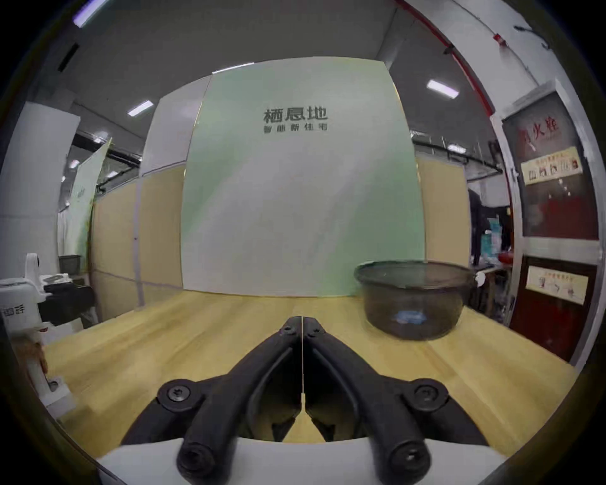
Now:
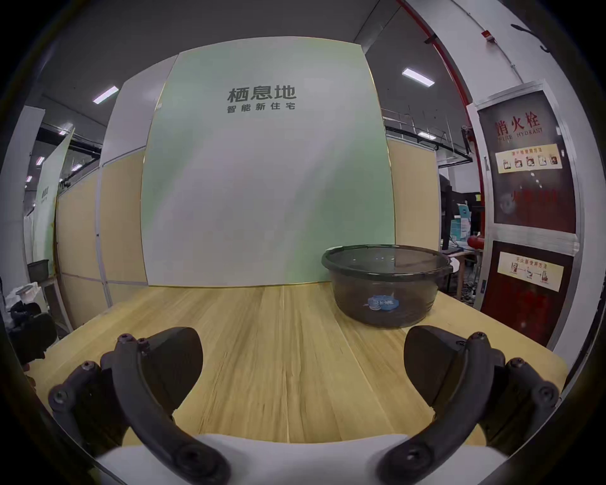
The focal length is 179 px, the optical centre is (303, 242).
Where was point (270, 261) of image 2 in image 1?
[303, 274]
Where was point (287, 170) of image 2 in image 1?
[321, 188]
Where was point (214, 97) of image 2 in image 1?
[250, 117]
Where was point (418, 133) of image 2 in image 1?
[448, 146]
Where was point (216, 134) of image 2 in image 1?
[254, 153]
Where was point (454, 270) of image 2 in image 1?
[479, 284]
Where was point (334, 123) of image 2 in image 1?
[364, 142]
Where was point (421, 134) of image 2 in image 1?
[451, 147]
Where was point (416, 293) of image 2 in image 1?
[442, 307]
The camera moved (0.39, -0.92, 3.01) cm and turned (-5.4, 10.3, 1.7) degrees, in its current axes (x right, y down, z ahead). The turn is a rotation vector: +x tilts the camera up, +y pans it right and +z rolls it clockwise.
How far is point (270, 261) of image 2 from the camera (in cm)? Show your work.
Same point in image 1: (303, 274)
Lens distortion: small
Without the rotation = (303, 274) rotated by (5.4, -10.3, -1.7) degrees = (271, 258)
Disparity in y = 258 - 261 = -3 px, too small to triangulate
Depth ~ 67.2 cm
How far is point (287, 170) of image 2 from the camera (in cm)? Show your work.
Same point in image 1: (321, 188)
Lens distortion: small
Without the rotation = (321, 188) rotated by (5.4, -10.3, -1.7) degrees = (287, 169)
Disparity in y = 169 - 170 = -1 px, too small to triangulate
Depth ~ 64.9 cm
